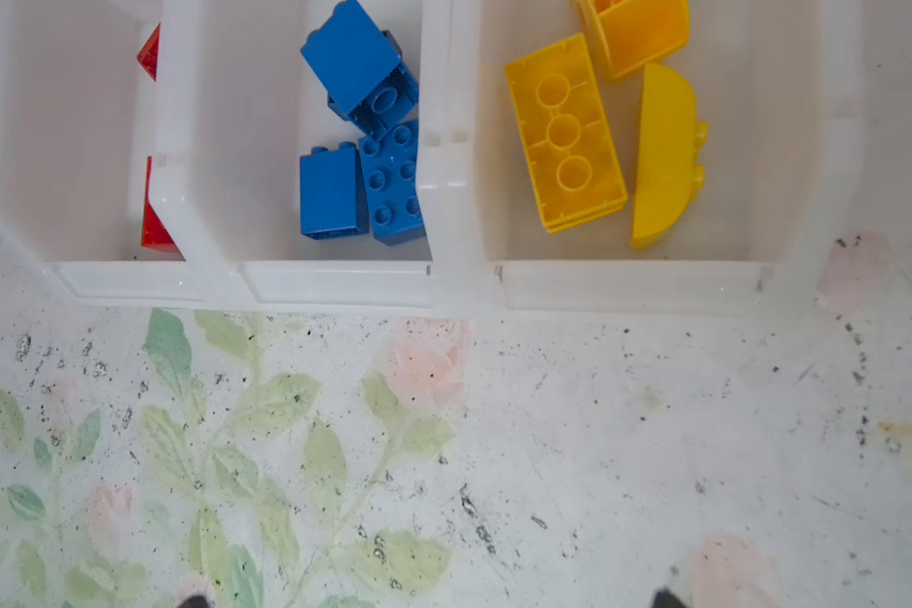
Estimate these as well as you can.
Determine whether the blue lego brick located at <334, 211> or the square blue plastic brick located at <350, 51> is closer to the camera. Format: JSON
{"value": "square blue plastic brick"}
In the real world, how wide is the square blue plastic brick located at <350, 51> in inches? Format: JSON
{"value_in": 1.3}
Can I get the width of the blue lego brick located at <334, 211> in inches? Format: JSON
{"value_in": 1.3}
